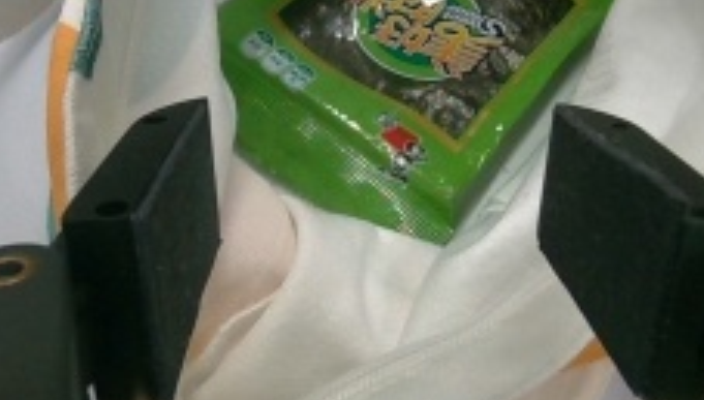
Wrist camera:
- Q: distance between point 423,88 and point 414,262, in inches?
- Approx. 3 in
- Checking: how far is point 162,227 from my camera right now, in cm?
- Approx. 8 cm
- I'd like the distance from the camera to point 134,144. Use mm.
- Approx. 94 mm
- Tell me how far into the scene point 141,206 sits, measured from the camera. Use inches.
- Approx. 3 in
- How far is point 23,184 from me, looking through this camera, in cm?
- Approx. 23 cm
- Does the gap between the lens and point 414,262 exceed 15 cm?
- Yep
